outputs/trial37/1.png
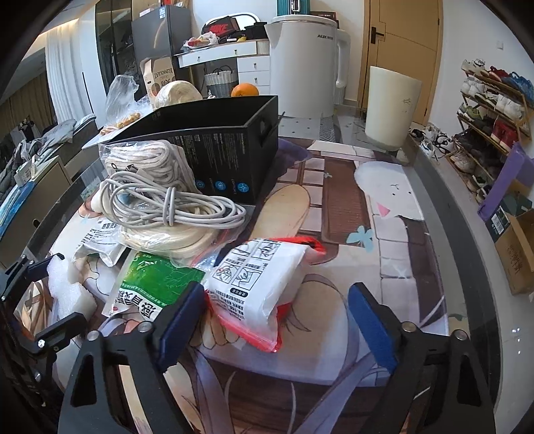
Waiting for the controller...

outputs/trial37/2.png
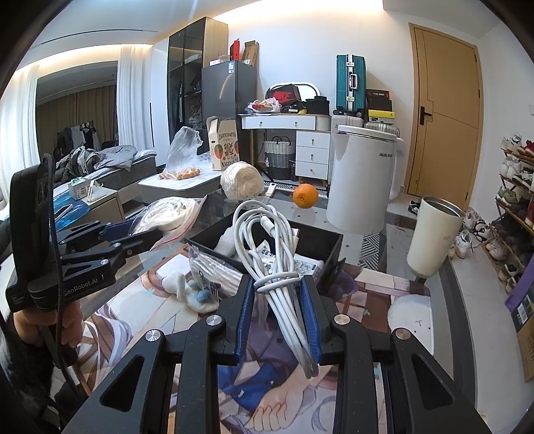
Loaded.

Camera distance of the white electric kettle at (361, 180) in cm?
roughly 37.2cm
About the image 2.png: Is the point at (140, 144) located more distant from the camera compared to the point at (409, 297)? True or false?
true
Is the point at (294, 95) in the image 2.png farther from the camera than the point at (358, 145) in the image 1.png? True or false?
true
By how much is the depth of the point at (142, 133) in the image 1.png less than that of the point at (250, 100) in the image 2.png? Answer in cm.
192.4cm
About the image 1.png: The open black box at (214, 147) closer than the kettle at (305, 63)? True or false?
true
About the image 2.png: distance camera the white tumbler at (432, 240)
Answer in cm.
roughly 25.3cm
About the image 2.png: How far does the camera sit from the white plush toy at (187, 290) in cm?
roughly 23.9cm
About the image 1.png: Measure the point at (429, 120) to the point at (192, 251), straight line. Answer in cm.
roughly 275.3cm
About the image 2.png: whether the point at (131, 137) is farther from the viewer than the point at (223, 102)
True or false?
true
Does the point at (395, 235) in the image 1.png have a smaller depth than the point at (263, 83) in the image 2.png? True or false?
true
